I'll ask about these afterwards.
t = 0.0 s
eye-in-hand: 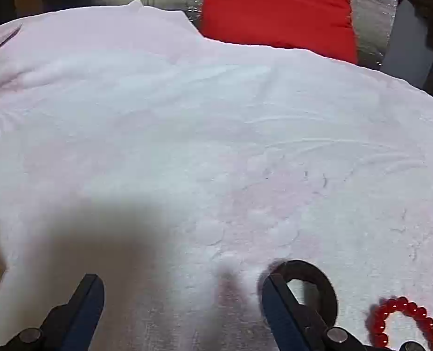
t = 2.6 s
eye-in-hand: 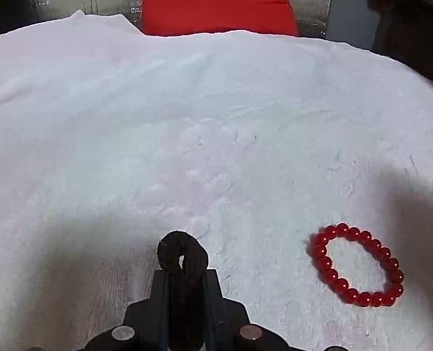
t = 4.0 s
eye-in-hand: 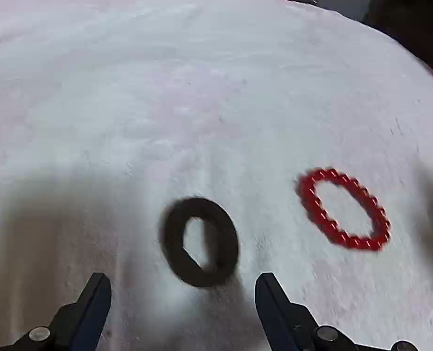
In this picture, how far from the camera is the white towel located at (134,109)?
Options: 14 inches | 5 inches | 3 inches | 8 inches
8 inches
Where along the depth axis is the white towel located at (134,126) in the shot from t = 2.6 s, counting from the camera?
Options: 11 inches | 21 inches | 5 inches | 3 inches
11 inches
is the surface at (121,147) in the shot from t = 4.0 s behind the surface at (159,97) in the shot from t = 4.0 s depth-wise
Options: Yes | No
No
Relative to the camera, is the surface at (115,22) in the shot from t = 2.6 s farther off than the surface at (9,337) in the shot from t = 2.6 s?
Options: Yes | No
Yes
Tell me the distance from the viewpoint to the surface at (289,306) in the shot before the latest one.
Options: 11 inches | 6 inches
6 inches
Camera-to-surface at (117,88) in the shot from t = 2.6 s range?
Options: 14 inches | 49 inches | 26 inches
14 inches
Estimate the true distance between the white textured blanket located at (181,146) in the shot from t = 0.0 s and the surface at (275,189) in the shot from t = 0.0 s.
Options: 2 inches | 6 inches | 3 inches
3 inches
